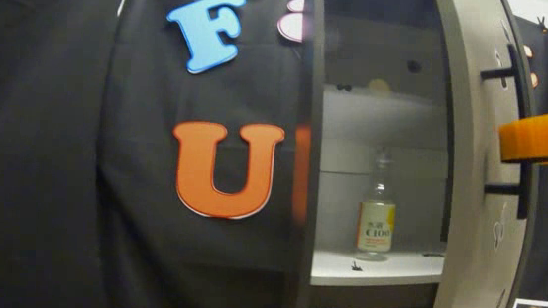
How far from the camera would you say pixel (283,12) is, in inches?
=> 36.1 in
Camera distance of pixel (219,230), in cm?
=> 81.2 cm
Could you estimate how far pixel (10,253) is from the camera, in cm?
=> 54.7 cm
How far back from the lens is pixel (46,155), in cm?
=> 66.4 cm
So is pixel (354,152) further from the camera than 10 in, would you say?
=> Yes
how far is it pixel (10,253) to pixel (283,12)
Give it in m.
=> 1.099 m
